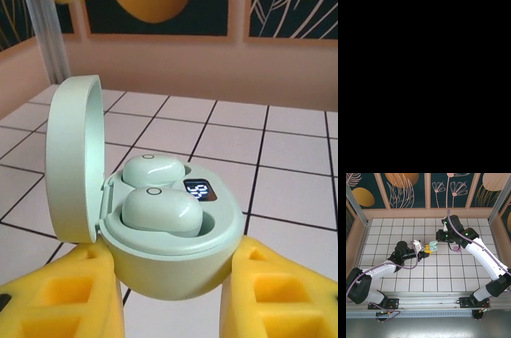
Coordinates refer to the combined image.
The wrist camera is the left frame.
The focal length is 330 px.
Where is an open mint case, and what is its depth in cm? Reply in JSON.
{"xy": [75, 157], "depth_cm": 6.6}
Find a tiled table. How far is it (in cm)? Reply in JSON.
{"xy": [298, 189], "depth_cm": 43.0}
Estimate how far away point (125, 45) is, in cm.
73.1
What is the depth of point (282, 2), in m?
0.588
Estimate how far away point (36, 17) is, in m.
0.726
